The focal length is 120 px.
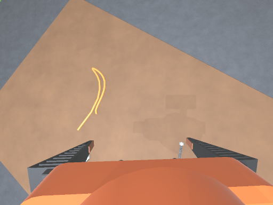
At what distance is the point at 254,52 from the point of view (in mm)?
877

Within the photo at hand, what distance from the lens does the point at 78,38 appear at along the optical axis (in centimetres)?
37.8

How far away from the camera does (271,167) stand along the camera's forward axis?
0.25 m

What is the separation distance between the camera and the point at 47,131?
1.120ft

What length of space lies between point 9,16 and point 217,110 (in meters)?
2.07

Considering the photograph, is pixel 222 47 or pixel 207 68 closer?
pixel 207 68

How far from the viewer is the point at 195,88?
11.74 inches

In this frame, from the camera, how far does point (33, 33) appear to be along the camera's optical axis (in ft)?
4.04

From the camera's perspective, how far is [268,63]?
851 millimetres

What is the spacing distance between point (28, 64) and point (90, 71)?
0.704ft

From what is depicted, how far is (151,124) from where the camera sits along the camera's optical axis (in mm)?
300

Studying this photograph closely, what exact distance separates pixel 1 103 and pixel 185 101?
1.758 feet

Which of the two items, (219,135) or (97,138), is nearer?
(219,135)

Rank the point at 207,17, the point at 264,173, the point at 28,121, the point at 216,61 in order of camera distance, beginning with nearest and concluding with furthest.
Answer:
1. the point at 264,173
2. the point at 28,121
3. the point at 216,61
4. the point at 207,17

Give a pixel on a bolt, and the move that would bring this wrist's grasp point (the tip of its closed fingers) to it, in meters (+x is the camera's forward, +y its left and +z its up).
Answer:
[181, 149], offset (0.131, -0.093, -0.059)

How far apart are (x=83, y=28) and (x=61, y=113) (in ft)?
0.85

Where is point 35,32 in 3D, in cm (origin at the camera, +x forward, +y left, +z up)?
(123.2, 99.9, 68.8)

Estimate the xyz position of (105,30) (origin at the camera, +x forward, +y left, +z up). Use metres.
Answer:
(0.367, 0.090, 0.213)
